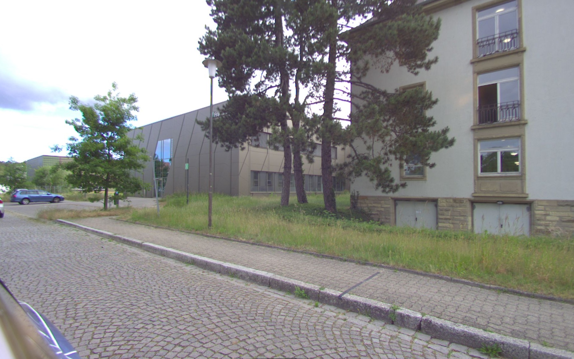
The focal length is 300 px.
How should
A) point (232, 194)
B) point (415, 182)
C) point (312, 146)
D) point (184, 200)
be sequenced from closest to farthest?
point (312, 146), point (415, 182), point (184, 200), point (232, 194)

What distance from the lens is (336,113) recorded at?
14.1 metres

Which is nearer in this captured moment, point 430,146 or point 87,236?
point 87,236

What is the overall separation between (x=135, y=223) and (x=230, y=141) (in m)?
5.62

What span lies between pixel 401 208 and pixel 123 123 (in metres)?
17.7

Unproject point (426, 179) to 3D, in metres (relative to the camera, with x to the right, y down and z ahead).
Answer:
(8.37, 0.03, 17.33)

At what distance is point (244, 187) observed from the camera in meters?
29.0

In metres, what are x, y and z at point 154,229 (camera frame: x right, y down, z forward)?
(-4.68, 1.80, 10.91)

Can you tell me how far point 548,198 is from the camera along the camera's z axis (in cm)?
1389

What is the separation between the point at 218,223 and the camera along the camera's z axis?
32.1 ft

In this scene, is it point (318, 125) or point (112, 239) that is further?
point (318, 125)

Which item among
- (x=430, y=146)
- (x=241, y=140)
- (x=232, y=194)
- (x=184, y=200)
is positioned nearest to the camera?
(x=430, y=146)

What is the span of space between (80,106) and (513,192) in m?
23.3

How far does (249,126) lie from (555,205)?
14359mm

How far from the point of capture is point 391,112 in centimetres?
1531

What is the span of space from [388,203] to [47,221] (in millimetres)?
18806

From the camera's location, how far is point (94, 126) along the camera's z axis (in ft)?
55.7

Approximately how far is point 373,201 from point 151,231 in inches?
546

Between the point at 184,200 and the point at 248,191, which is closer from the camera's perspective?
the point at 184,200

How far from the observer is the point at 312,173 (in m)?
37.4

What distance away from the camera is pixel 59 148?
16309mm

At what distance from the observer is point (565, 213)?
1344 centimetres

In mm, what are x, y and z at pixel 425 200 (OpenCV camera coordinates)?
(8489, 1288, 17760)
